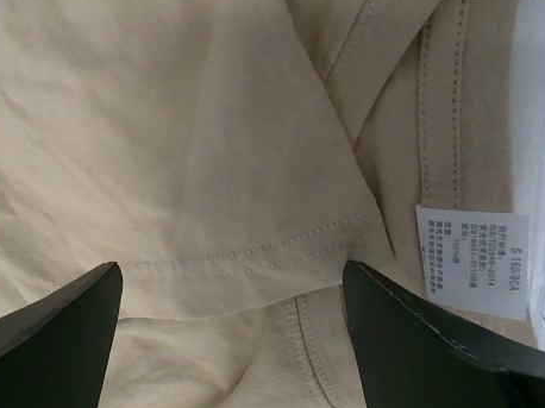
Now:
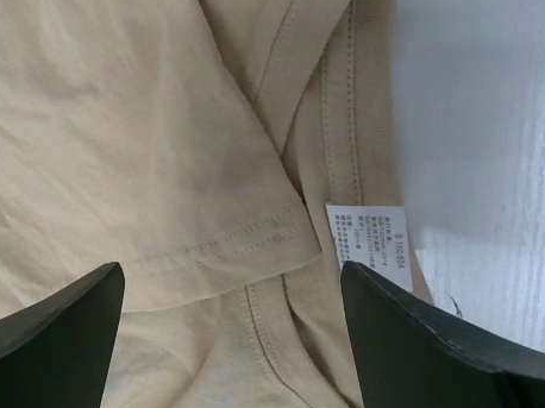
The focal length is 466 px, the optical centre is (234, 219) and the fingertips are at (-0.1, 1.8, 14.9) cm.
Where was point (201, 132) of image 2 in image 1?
[262, 115]
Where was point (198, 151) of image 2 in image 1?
[256, 138]
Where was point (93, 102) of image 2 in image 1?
[125, 73]
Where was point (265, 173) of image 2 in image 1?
[335, 166]
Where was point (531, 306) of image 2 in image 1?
out of view
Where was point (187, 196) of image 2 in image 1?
[238, 191]
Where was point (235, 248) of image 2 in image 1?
[292, 254]
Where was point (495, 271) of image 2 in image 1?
out of view
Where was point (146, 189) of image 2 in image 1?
[186, 180]
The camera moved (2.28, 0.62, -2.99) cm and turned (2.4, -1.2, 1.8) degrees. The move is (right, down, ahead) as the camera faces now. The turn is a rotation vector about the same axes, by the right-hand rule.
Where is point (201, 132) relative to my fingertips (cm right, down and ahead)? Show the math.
In image 1: (262, 115)
Lens distortion: small
Corrected for the turn = (262, 115) rotated by (-2.4, 1.2, -1.8) degrees = (269, 134)
Parallax in x = 269 − 201 = 68 px
Pixels from centre = 269 − 234 = 35 px
Depth = (focal length × move right − pixels from centre × move ahead) ÷ parallax = (466 × 2.28 − 35 × (-2.99)) ÷ 68 = (1062.48 − (-104.65)) ÷ 68 = 1167.13 ÷ 68 = 17.2 cm
Right of the camera = (x − centre x) × depth ÷ focal length = (201 − 234) × 17.2 ÷ 466 = -1.2 cm
Down from the camera = (y − centre y) × depth ÷ focal length = (132 − 219) × 17.2 ÷ 466 = -3.2 cm
Offset = (right, down, depth) − fingertips = (-1.2, -3.2, 17.2) − (-0.1, 1.8, 14.9) = (-1.1, -5.0, 2.3) cm
Between the fingers? no
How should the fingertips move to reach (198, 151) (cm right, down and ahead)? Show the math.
In image 1: (256, 138)
Lens distortion: small
Corrected for the turn = (256, 138) rotated by (-2.4, 1.2, -1.8) degrees = (263, 157)
Parallax in x = 263 − 198 = 65 px
Pixels from centre = 263 − 234 = 29 px
Depth = (focal length × move right − pixels from centre × move ahead) ÷ parallax = (466 × 2.28 − 29 × (-2.99)) ÷ 65 = (1062.48 − (-86.71)) ÷ 65 = 1149.19 ÷ 65 = 17.7 cm
Right of the camera = (x − centre x) × depth ÷ focal length = (198 − 234) × 17.7 ÷ 466 = -1.4 cm
Down from the camera = (y − centre y) × depth ÷ focal length = (151 − 219) × 17.7 ÷ 466 = -2.6 cm
Offset = (right, down, depth) − fingertips = (-1.4, -2.6, 17.7) − (-0.1, 1.8, 14.9) = (-1.3, -4.4, 2.8) cm
Between the fingers? no
